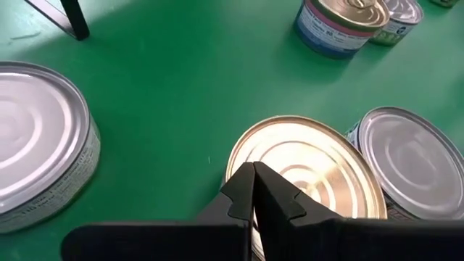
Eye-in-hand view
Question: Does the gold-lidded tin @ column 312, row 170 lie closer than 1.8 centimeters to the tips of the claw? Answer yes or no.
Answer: No

